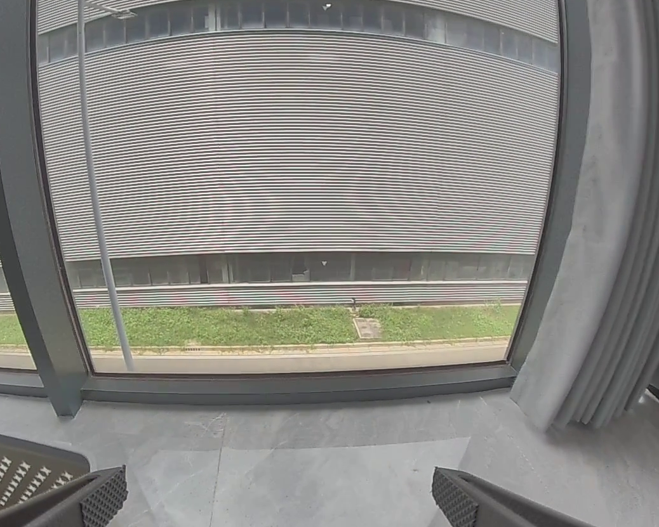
**Question:** From where this photo was taken, how far away is the surface at (143, 427)?
**Answer:** 74.7 cm.

**Question:** From where this photo was taken, how far away is the surface at (526, 222)?
**Answer:** 96.6 cm.

**Question:** From where this photo was taken, how far away is the surface at (352, 363)?
**Answer:** 101.2 cm.

**Question:** From where this photo was taken, how far away is the surface at (151, 388)?
**Answer:** 84.6 cm.

**Question:** From where this photo was taken, how far away is the surface at (511, 178)?
**Answer:** 91.4 cm.

